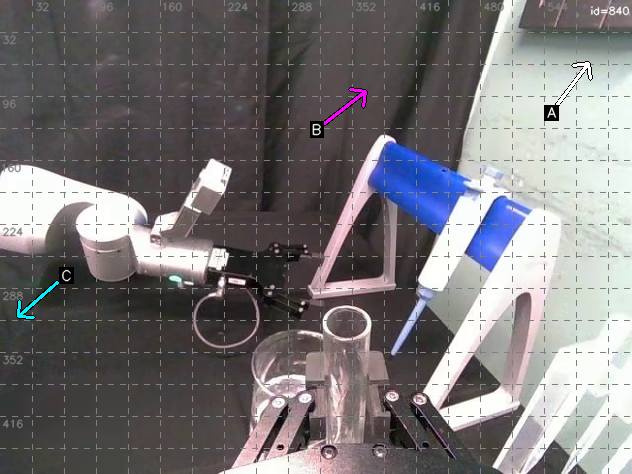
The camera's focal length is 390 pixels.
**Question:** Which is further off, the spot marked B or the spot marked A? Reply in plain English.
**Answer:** In this photo, of the spot marked B and the spot marked A, the more distant one is the spot marked B.

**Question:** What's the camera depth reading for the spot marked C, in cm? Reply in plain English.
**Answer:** Relative to the camera, the spot marked C sits at a depth of 94.0 cm.

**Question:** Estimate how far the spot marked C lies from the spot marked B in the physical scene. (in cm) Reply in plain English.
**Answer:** The straight-line distance between the spot marked B and the spot marked C is 99.1 cm.

